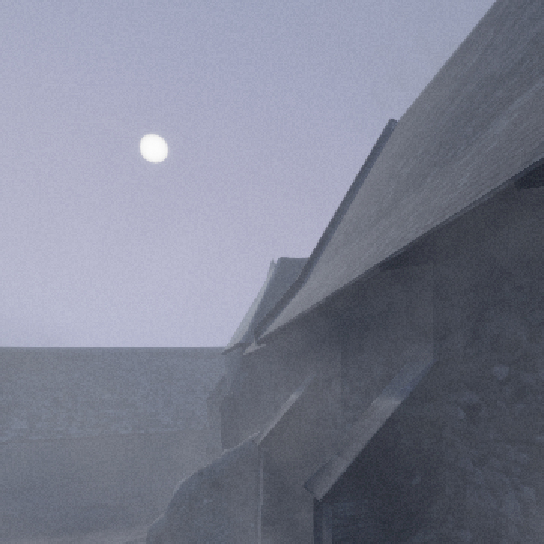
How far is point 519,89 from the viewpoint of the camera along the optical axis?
4.92m

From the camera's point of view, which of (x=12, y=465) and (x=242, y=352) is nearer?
(x=242, y=352)

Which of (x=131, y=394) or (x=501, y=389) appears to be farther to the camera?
(x=131, y=394)

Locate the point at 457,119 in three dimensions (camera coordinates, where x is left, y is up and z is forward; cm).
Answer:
(-267, 215, 689)

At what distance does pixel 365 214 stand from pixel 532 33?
4625 mm

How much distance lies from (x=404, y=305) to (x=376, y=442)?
1646mm

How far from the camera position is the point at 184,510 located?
10727 mm

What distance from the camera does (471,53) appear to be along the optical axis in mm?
9152

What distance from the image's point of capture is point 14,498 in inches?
1102

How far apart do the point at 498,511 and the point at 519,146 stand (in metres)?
2.63

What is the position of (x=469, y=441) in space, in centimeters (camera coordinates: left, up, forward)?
(-165, -140, 365)

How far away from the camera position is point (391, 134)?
46.4 ft

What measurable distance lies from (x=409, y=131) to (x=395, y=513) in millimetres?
8985

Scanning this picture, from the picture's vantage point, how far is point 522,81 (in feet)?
16.3

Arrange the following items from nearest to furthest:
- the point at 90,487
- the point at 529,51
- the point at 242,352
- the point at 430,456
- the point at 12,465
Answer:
the point at 430,456
the point at 529,51
the point at 242,352
the point at 90,487
the point at 12,465

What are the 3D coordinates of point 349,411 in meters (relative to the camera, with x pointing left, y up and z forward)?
(-1.12, -2.00, 6.62)

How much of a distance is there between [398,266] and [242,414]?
16.7 m

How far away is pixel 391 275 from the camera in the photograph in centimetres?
488

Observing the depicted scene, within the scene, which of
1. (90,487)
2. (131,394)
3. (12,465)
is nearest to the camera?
(90,487)

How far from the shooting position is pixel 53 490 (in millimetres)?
29450

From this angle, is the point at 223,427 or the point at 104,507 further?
the point at 104,507

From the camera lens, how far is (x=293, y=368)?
10.2 metres

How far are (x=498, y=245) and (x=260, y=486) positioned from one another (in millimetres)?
6265
